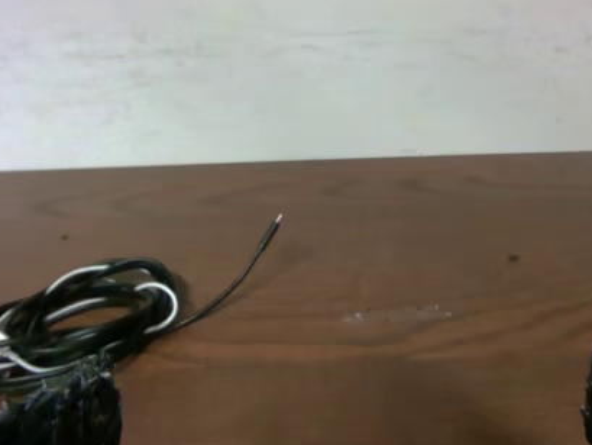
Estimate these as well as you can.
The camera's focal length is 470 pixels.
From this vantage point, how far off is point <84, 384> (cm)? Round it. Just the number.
9
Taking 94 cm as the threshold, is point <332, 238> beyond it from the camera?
No
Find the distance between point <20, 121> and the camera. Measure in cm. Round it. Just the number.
61
